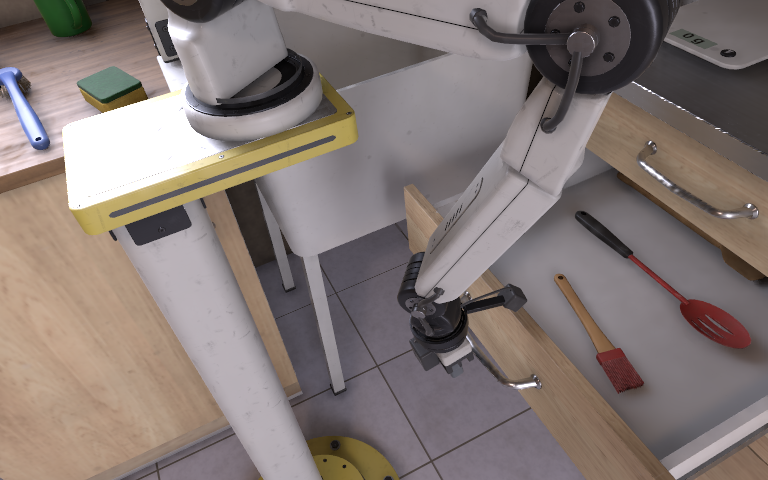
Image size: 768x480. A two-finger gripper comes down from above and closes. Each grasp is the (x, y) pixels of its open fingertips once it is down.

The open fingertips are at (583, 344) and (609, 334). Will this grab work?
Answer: Yes

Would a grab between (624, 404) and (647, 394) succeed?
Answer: No

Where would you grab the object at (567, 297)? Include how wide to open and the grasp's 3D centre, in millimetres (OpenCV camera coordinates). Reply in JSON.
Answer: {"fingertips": [[577, 332], [602, 325]], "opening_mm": 39, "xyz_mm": [294, 127, 791]}

